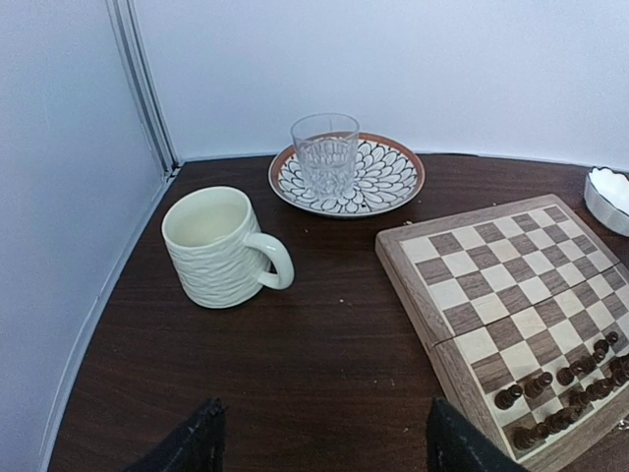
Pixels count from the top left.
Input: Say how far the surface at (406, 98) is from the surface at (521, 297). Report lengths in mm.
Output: around 357 mm
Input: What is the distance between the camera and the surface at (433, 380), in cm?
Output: around 26.0 cm
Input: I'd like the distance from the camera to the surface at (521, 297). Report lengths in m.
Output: around 0.282 m
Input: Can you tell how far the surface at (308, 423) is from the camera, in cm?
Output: around 24.1 cm
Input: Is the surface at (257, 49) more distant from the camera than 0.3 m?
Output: yep
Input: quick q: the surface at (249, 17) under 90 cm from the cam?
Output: yep
